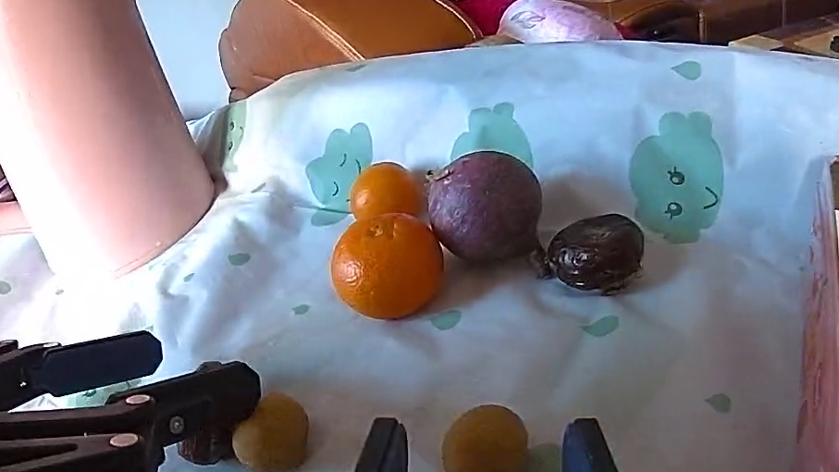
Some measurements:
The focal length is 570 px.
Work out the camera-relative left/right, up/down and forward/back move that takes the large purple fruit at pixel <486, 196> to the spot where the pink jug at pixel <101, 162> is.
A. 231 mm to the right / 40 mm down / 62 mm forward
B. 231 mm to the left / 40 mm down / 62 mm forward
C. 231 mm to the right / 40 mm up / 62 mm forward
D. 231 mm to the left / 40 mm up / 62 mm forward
D
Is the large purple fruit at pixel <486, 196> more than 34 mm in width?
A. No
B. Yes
B
